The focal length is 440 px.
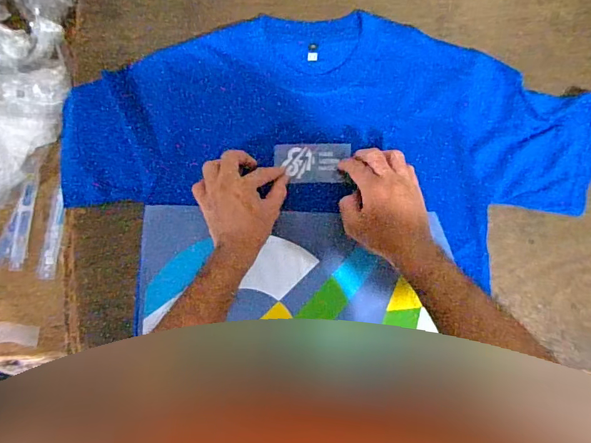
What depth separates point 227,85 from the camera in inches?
23.51

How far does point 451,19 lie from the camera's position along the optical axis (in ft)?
2.009

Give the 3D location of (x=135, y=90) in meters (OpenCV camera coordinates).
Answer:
(-0.218, -0.177, 0.588)

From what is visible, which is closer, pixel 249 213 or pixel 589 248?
pixel 249 213

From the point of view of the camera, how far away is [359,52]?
0.602m

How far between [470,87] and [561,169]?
0.155 m

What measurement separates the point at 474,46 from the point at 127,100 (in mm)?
476

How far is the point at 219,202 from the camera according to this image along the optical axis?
52.2cm

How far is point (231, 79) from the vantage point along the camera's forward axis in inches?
23.53

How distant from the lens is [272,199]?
0.547 m

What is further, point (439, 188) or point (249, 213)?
point (439, 188)

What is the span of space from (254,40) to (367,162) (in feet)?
0.771

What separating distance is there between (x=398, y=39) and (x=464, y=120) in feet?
0.458

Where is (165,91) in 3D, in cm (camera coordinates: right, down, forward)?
(-17.8, -17.7, 59.3)

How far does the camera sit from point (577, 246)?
577mm

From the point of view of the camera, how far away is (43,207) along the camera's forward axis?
0.630m

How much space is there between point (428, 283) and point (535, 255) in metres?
0.211

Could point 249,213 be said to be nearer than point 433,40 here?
Yes

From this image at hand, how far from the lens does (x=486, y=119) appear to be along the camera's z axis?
0.579 meters

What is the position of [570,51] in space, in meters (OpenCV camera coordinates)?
(0.367, -0.228, 0.609)

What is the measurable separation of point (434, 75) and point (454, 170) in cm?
12.8
